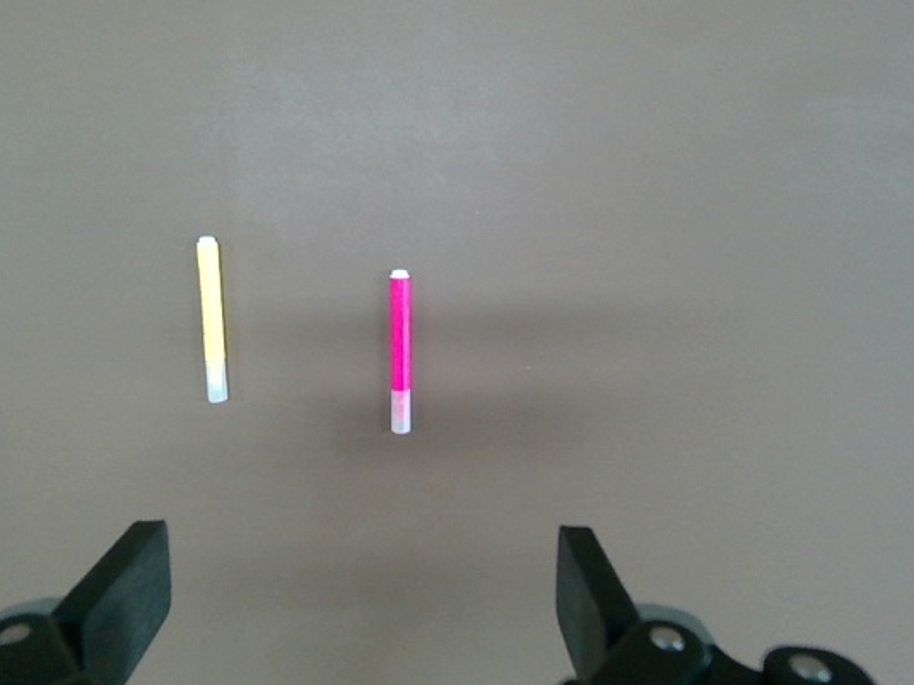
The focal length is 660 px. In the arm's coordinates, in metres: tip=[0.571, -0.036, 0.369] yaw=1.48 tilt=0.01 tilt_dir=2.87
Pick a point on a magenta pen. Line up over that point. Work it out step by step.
Magenta pen: at (402, 351)
Where the gripper would land: (393, 324)
Gap right in the picture ~ 0.007 m
Gap up in the picture ~ -0.021 m
Picture right, in the arm's axes = (cos(yaw), sin(yaw)) = (cos(1.48), sin(1.48)) = (0.091, 0.996)
Picture up, in the arm's axes = (-sin(yaw), cos(yaw)) = (-0.996, 0.091)
Move = gap right * picture right + gap up * picture up = 0.007 * (0.091, 0.996) + (-0.021) * (-0.996, 0.091) = (0.022, 0.005) m
New position = tip + move = (0.571, -0.036) + (0.022, 0.005) = (0.593, -0.031) m
Length of the move = sqrt(0.022**2 + 0.005**2) = 0.023 m
Lined up already (within 0.02 m)? 0.023 >= 0.02, so no
